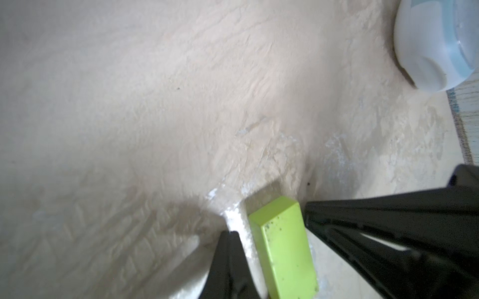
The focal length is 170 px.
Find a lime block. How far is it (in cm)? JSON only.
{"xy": [282, 248], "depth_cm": 9.5}
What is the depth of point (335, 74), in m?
0.136
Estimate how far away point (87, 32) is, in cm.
7.0
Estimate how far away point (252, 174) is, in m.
0.102
